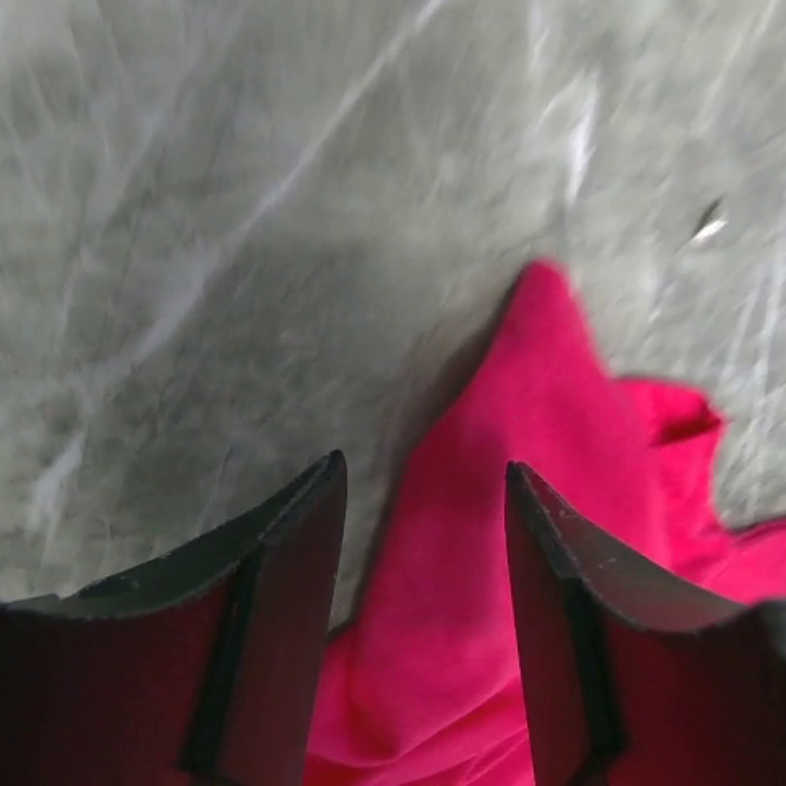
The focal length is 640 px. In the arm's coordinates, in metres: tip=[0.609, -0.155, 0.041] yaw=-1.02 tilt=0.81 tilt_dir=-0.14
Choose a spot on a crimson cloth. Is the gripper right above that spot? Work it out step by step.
Crimson cloth: at (421, 704)
Spot straight below the gripper: (389, 451)
Offset right in the picture: about 0.000 m
Offset up in the picture: about -0.067 m
Picture right, in the arm's axes = (cos(yaw), sin(yaw)) = (cos(-1.02), sin(-1.02)) = (0.523, -0.852)
Picture up, in the arm's axes = (-sin(yaw), cos(yaw)) = (0.852, 0.523)
Move = offset right * picture right + offset up * picture up = 0.000 * (0.523, -0.852) + (-0.067) * (0.852, 0.523) = (-0.057, -0.035) m
Target = tip + move = (0.609, -0.155) + (-0.057, -0.035) = (0.552, -0.190) m
Distance to move = sqrt((-0.057)^2 + (-0.035)^2) = 0.067 m
Lined up (within 0.02 m)? 0.067 >= 0.02, so no
